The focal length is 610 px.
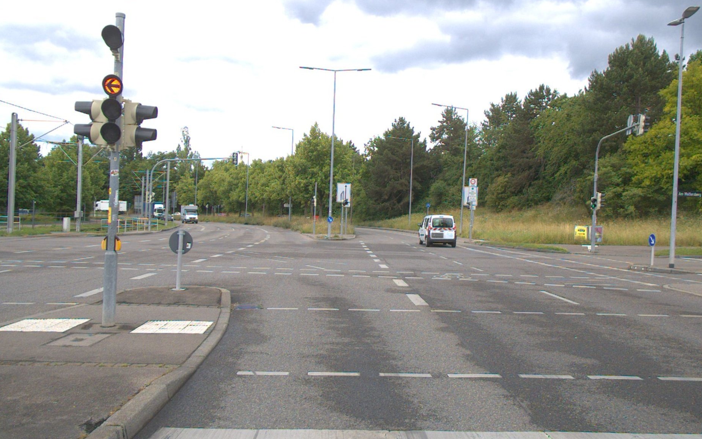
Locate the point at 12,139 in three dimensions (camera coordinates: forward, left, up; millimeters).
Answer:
(68493, 37517, 8451)

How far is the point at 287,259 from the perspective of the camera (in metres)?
22.2

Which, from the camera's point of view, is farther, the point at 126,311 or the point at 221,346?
the point at 126,311

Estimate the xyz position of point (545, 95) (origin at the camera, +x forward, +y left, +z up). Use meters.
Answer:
(70.18, -22.42, 13.65)

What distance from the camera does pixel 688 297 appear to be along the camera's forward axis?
12698 mm

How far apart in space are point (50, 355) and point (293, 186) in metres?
59.4

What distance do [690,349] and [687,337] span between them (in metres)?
0.89

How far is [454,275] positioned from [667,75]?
43.5 metres

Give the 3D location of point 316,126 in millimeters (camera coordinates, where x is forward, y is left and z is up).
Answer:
(63489, 3600, 9209)

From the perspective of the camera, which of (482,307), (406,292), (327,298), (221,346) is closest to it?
(221,346)

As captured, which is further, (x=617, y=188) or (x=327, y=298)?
(x=617, y=188)

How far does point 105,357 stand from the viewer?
6398 mm

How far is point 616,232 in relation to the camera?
3836 cm

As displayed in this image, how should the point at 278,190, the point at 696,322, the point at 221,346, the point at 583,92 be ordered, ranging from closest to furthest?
1. the point at 221,346
2. the point at 696,322
3. the point at 583,92
4. the point at 278,190

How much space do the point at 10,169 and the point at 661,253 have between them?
63.8m

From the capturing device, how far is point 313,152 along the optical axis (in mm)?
62806

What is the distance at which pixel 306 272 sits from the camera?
16651 mm

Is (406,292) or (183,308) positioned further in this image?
(406,292)

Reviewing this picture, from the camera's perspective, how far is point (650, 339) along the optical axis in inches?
313

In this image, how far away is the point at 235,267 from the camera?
18.1 meters

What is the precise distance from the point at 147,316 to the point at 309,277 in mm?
6894

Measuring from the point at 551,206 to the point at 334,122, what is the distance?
32111 mm

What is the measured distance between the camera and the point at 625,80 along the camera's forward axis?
172ft
